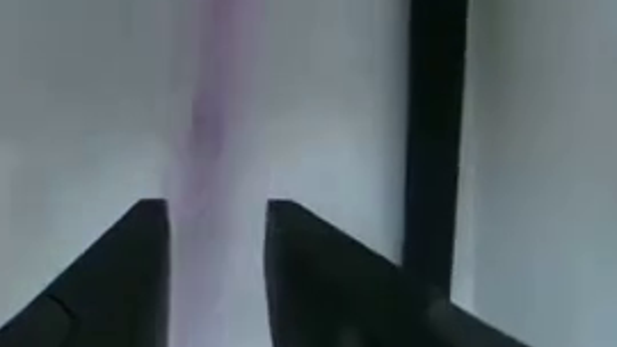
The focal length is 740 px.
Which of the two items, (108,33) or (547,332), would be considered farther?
(547,332)

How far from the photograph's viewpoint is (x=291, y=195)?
150mm

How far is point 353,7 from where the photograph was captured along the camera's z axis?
139mm

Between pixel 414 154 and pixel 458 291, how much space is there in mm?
40

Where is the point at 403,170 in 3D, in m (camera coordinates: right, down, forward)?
(0.018, -0.001, 0.157)

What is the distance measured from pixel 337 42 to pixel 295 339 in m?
0.068

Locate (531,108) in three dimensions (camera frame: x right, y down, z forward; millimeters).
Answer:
(44, -14, 162)

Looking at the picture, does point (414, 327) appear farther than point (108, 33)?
No

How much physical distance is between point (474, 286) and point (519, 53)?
0.179 ft

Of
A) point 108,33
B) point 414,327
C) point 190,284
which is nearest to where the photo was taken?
point 414,327

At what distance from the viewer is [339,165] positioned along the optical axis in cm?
15.1

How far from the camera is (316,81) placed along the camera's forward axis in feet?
0.467

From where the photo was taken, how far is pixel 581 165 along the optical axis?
0.177 m

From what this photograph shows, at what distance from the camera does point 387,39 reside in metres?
0.144

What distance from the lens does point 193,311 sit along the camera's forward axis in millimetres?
150

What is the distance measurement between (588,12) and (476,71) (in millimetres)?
28

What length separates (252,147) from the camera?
0.141m

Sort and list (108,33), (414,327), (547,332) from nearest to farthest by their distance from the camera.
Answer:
1. (414,327)
2. (108,33)
3. (547,332)

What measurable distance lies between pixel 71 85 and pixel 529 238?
10.8cm

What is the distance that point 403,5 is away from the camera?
14.2cm

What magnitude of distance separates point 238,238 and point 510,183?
0.061 meters

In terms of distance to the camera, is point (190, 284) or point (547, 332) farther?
point (547, 332)

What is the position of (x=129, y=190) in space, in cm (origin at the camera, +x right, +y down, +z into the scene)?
(-3.3, 0.3, 13.5)
